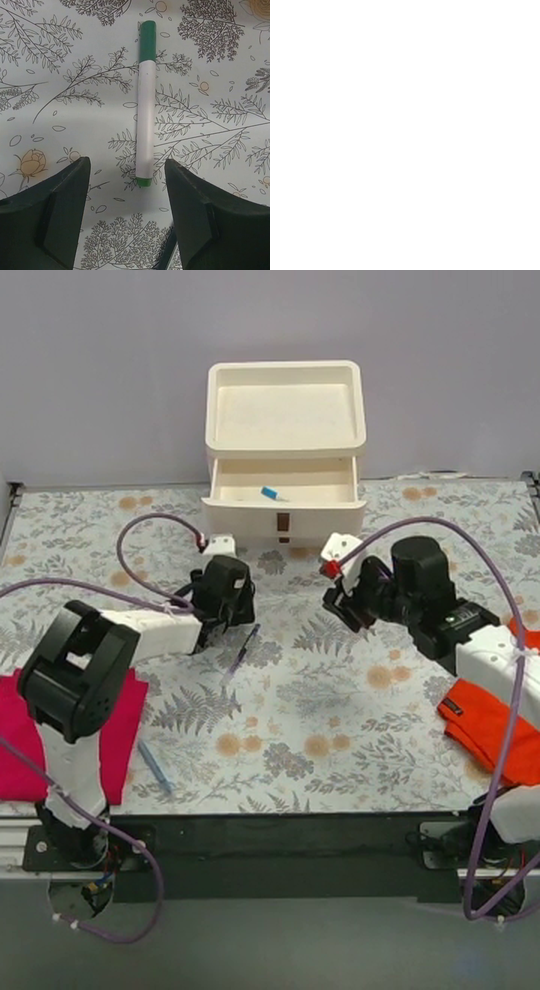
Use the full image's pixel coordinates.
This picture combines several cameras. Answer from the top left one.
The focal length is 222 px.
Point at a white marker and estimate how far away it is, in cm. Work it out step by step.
Location: (145, 107)
Endpoints: (144, 186), (148, 20)
Size in pixels = sqrt((148 - 144)^2 + (186 - 20)^2) = 166 px
Real size: about 12.5 cm
Distance from the camera = focal length * real size / size in pixels = 222 * 12.5 / 166 = 16.7 cm
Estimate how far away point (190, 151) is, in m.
0.178
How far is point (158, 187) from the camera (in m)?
0.173
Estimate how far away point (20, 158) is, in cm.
15.5
